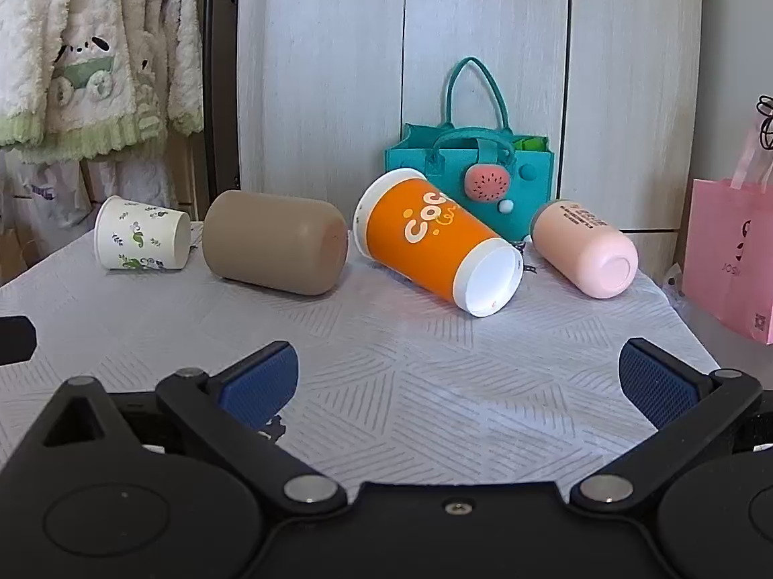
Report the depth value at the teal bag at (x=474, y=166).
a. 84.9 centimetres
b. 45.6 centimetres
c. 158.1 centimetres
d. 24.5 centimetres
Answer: a
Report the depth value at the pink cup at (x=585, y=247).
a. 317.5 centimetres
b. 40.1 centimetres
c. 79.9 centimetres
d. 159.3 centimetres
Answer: b
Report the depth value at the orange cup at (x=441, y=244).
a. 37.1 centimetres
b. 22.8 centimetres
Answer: a
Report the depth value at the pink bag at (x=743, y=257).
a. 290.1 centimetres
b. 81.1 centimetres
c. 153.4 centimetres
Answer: b
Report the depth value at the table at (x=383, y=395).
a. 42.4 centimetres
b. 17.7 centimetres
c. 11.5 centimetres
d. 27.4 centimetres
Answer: d
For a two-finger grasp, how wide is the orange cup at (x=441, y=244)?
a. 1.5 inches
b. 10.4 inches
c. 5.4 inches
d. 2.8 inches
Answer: d
